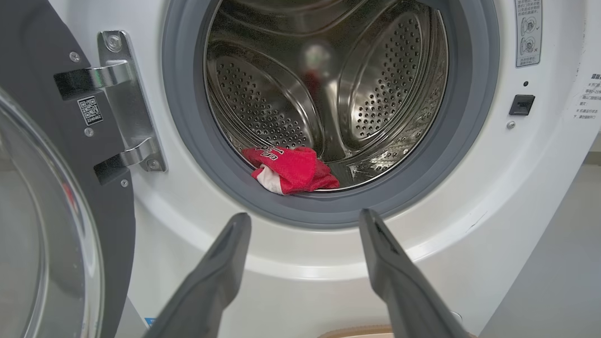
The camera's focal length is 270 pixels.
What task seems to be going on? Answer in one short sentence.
The gripper seems to be loading or unloading laundry.
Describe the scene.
A white front-loading washing machine stands with its round door open to the left. A crumpled red and white cloth item lies at the front of the shiny metal drum. Two dark gripper fingers reach up from the bottom of the view.
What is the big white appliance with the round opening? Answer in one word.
Washer
Point (413,106) vs point (85,90): is the first one nearer the camera? (Y/N)
N
